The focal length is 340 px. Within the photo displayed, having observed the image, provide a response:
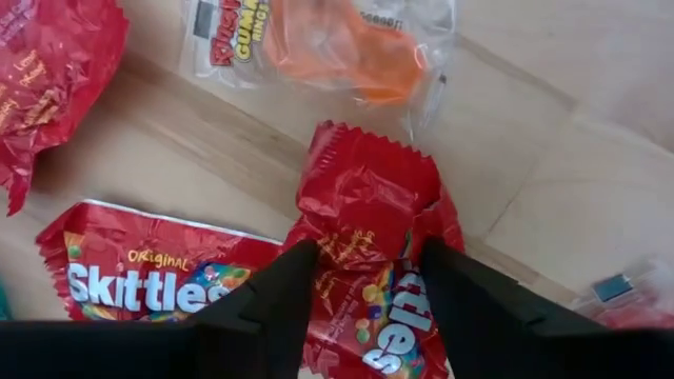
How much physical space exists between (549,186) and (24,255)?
0.167m

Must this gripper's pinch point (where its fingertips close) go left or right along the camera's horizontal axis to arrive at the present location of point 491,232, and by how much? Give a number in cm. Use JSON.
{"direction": "right", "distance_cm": 3.2}

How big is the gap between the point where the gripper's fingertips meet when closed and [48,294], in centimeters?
11.4

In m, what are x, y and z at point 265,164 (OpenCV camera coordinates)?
(-0.020, -0.008, 0.097)

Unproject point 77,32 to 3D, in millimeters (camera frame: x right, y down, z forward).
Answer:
(-63, -39, 82)

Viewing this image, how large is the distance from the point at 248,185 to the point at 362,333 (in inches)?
2.08

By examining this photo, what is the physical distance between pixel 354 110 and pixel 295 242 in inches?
1.55

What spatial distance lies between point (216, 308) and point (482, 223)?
7.2 cm

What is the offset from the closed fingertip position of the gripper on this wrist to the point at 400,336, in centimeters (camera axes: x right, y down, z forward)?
(0.7, 2.2, -1.5)

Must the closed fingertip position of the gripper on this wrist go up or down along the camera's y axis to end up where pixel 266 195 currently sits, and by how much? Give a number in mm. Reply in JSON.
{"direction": "up", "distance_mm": 18}

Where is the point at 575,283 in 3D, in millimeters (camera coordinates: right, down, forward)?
(68, 26, 96)

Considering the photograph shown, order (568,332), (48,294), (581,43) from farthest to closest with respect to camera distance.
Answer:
(48,294)
(581,43)
(568,332)

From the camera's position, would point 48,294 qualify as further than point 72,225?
Yes

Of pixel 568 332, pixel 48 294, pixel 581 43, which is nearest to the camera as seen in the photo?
pixel 568 332

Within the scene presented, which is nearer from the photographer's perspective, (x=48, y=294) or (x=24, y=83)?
(x=24, y=83)

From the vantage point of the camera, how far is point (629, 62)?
8.0cm

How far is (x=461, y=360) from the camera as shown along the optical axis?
3.14 inches

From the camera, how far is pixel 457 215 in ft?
0.310

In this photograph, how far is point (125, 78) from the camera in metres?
0.094

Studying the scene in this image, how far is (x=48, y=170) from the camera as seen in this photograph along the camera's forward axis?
10.4 centimetres

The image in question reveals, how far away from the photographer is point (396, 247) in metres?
0.087

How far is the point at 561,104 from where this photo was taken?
0.084 meters

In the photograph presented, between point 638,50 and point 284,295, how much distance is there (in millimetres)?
98

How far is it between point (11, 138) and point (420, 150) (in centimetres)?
11.0

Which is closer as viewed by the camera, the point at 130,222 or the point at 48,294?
the point at 130,222

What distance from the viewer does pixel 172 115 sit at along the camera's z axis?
0.315ft

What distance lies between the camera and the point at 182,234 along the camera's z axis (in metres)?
0.098
